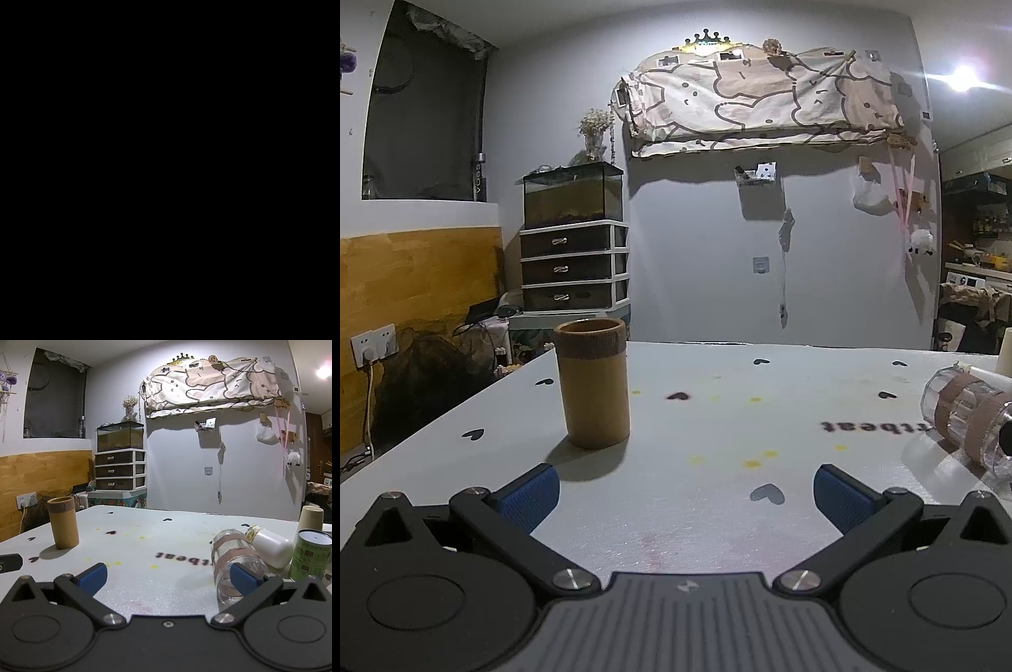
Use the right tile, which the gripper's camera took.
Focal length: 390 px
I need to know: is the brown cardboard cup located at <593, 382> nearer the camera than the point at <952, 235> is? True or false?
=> True.
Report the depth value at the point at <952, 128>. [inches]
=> About 78.1 in.
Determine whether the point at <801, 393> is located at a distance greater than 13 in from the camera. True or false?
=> True.
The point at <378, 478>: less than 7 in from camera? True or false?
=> False.
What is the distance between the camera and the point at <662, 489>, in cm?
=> The point at <662, 489> sits about 30.3 cm away.
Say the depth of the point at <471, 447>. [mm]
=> 373 mm, roughly.
